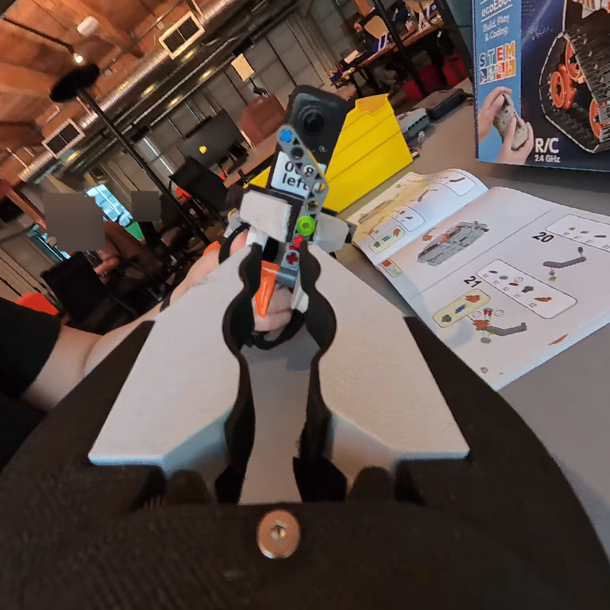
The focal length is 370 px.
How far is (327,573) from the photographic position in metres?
0.049

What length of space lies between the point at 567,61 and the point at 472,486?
0.287m

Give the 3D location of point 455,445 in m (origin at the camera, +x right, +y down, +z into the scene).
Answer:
(0.026, 0.024, 0.069)

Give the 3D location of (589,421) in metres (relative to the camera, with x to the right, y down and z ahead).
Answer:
(0.115, 0.046, 0.162)

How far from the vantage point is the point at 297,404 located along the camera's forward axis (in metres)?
0.282

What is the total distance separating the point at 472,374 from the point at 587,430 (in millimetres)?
116

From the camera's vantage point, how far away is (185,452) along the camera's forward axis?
0.066 meters

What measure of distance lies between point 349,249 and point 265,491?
0.937ft

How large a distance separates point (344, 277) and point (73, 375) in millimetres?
420

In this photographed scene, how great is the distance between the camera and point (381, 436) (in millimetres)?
70

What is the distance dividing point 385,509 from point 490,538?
0.016m

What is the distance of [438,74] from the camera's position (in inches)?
135.94

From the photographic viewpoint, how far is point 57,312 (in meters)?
2.803

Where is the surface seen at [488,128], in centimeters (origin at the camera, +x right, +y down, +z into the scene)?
(16.1, -15.9, 32.5)

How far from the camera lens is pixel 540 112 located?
0.866 feet

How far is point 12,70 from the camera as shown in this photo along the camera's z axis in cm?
431.7

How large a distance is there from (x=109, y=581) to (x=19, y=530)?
0.063ft

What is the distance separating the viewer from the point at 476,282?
0.261 meters
